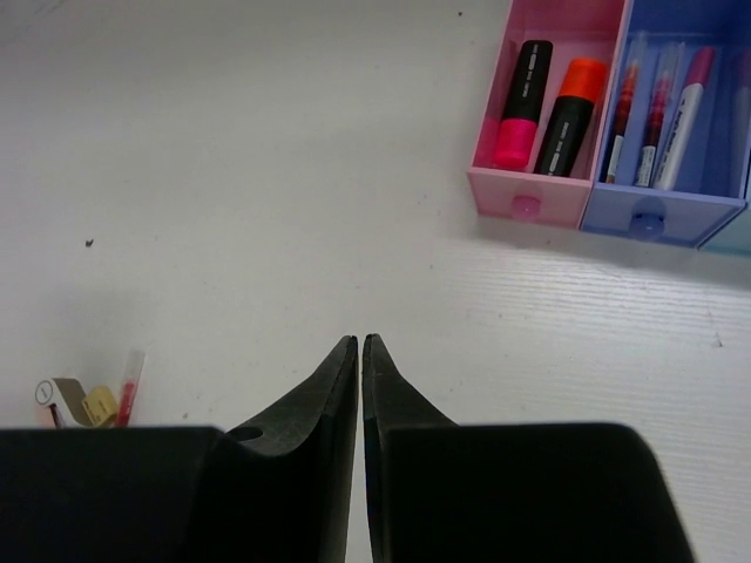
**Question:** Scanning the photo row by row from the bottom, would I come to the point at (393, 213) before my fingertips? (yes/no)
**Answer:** No.

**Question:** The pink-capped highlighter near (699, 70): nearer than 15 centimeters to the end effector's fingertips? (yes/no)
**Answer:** No.

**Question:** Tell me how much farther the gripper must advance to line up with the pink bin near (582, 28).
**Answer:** 29.1 centimeters.

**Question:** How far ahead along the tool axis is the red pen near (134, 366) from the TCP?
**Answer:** 13.0 centimeters.

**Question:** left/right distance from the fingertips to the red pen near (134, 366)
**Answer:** Left 21.4 centimeters.

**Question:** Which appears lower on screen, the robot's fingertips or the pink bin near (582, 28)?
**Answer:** The robot's fingertips.

